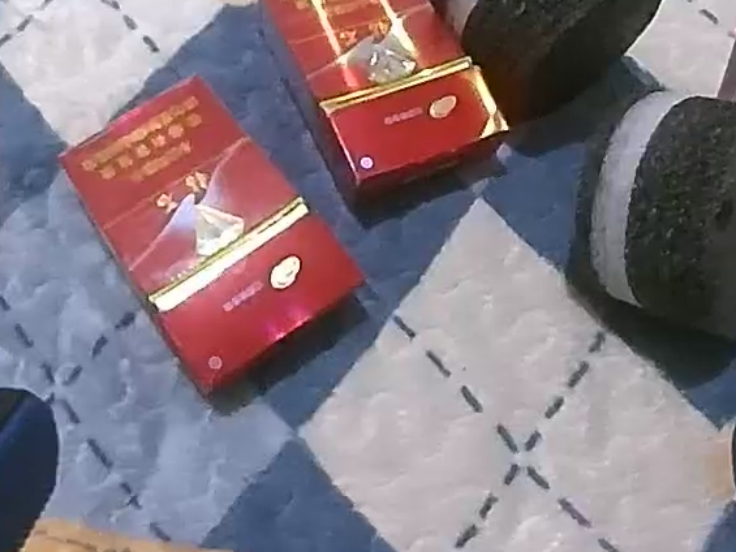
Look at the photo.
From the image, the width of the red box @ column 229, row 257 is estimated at 0.056 meters.
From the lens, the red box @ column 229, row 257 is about 0.229 meters away.
